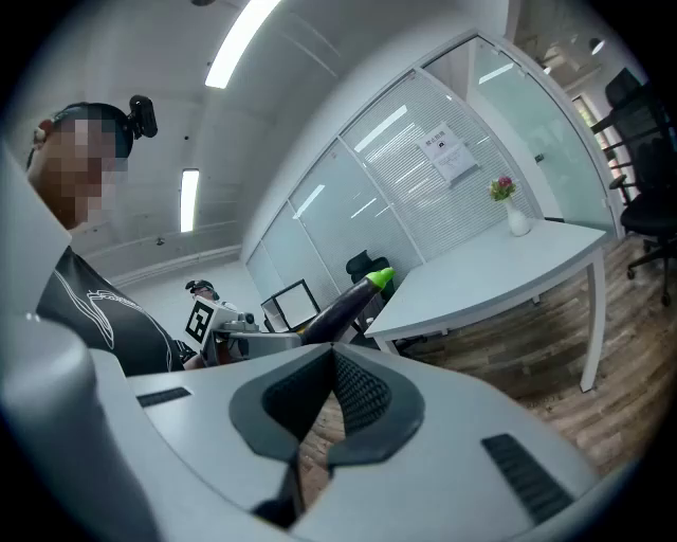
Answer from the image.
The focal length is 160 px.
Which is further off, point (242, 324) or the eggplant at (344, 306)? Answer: Point (242, 324).
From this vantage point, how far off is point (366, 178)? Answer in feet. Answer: 5.1 feet.
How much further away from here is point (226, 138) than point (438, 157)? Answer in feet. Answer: 2.6 feet.
